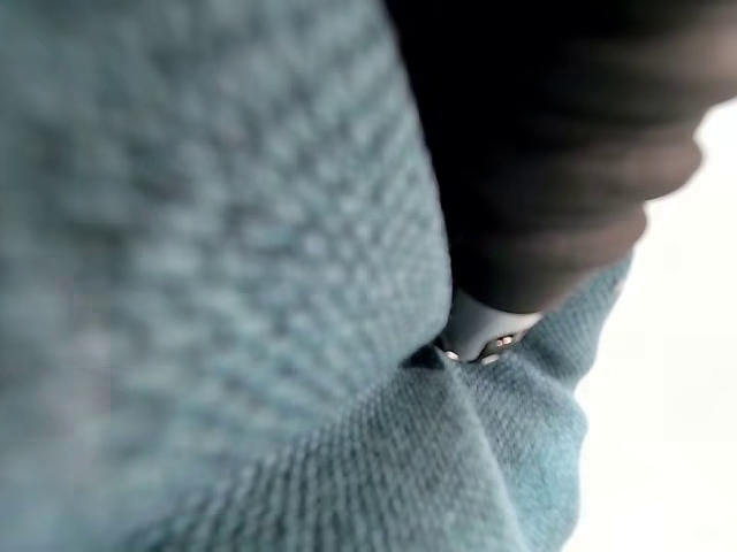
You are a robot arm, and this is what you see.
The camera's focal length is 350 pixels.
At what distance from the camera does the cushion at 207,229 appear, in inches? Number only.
1.9
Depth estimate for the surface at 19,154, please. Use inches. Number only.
1.3
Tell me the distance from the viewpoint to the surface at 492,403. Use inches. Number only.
3.6
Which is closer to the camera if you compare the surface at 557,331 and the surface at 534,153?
surface at 534,153
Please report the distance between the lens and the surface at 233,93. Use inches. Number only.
1.8
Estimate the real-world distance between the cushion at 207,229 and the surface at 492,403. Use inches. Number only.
3.1
